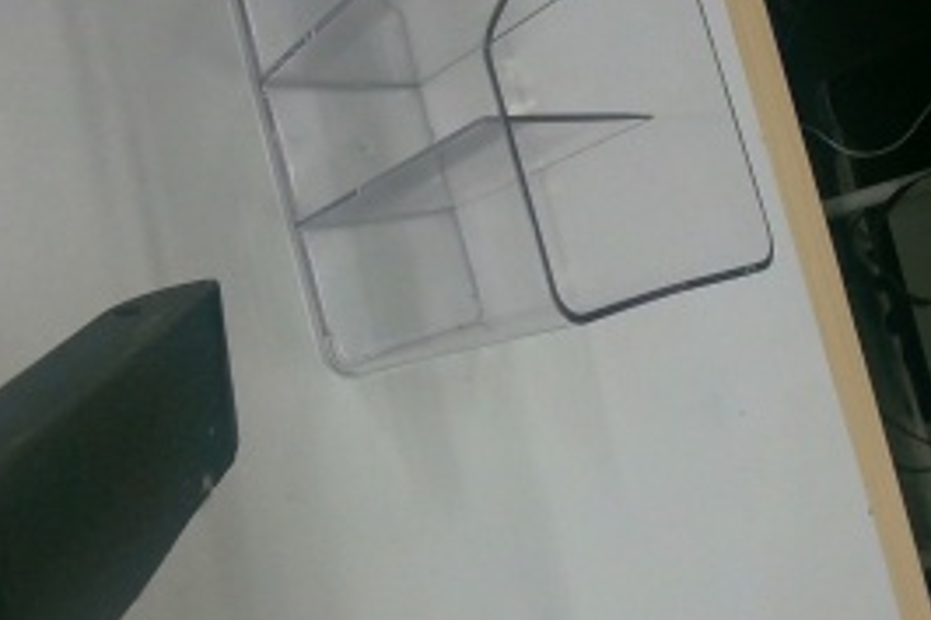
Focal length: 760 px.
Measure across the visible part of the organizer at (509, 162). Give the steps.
Physical size ~ 11.9 cm
Edges: (264, 129), (701, 16)
Size in the image = sqrt((701 - 264)**2 + (129 - 16)**2) = 451 px
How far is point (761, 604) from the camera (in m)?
0.306
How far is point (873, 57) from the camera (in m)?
1.536
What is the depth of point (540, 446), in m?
0.248
